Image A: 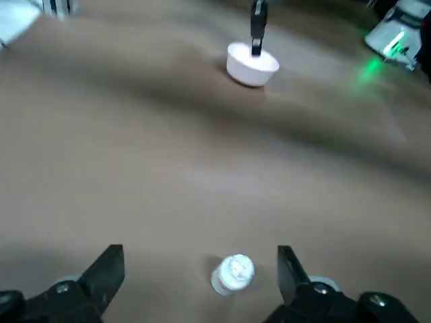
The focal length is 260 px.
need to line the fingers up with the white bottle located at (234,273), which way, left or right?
Right.
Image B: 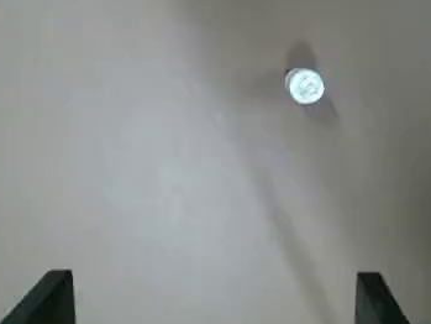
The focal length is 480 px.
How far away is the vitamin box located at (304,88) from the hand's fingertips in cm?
About 33.7 cm.
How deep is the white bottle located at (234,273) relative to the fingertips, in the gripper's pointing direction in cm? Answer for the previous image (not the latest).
About 10.8 cm.
